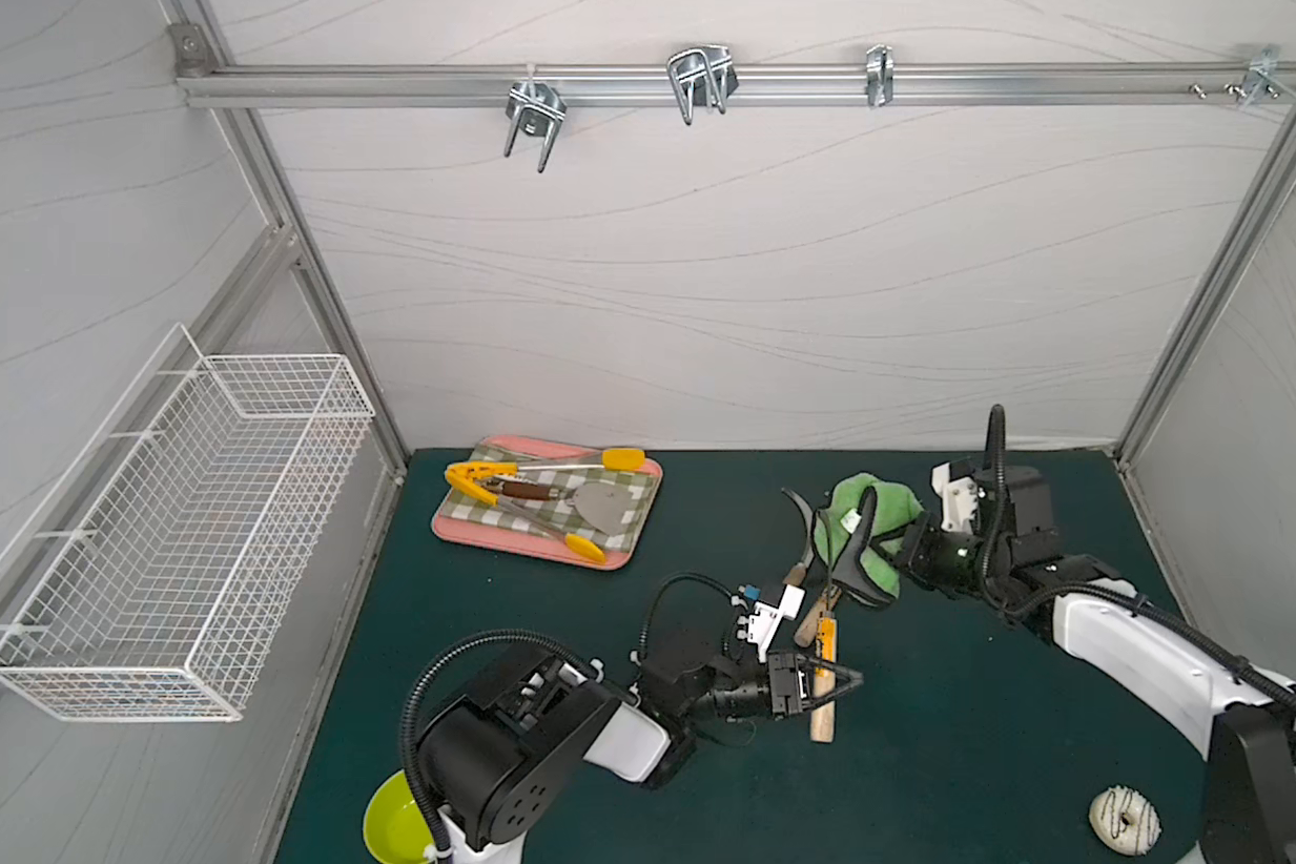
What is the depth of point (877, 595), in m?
0.864
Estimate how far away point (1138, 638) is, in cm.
57.2
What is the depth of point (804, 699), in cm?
77.9
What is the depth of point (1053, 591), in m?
0.628
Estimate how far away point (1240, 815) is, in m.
0.470
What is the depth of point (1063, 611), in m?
0.633
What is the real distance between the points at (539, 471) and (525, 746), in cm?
73.6
